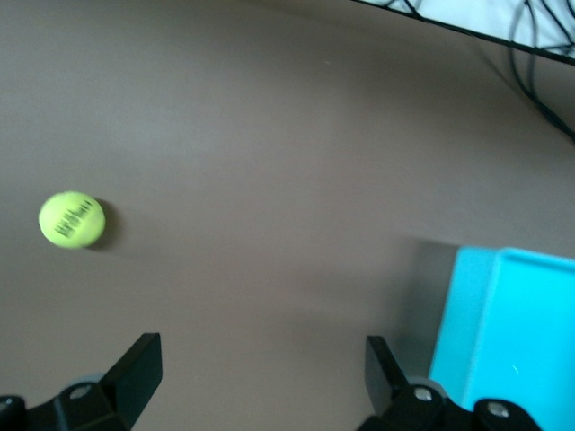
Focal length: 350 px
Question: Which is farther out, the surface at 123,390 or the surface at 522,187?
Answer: The surface at 522,187.

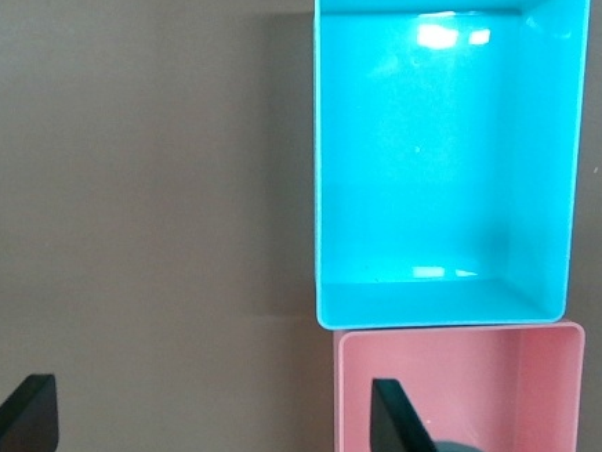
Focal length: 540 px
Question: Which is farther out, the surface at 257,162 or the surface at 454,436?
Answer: The surface at 454,436.

